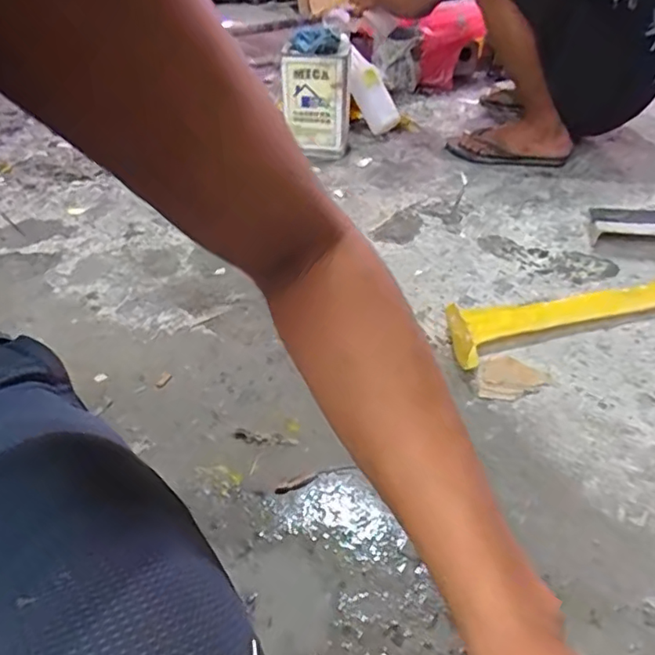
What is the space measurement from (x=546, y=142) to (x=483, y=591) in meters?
1.267

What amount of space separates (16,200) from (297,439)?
0.970 m

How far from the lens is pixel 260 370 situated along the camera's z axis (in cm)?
86.6

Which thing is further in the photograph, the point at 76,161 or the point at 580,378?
the point at 76,161

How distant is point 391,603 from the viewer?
0.608m

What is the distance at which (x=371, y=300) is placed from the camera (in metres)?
0.298

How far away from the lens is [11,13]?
0.187 meters

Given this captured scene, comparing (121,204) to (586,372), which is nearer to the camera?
(586,372)

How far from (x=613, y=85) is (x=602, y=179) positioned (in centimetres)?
19.9

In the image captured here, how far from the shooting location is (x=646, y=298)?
96.3 centimetres

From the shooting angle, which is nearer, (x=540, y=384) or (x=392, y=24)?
(x=540, y=384)

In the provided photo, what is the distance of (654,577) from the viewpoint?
2.022 ft

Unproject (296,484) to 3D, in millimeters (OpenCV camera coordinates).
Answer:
(-40, 201, 712)

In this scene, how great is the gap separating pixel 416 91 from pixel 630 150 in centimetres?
64.6

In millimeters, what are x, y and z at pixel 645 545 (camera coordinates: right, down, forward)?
(368, 252, 643)

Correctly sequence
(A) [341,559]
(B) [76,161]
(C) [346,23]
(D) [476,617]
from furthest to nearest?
(C) [346,23]
(B) [76,161]
(A) [341,559]
(D) [476,617]

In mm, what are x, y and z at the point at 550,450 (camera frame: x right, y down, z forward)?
(298, 164, 742)

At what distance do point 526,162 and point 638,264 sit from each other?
41.9 centimetres

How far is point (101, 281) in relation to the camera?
104.0cm

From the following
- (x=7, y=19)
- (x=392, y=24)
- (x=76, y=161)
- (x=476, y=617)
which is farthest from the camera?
(x=392, y=24)

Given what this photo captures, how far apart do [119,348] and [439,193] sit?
0.756 metres

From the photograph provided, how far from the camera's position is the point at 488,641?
259 mm

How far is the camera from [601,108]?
4.186 ft
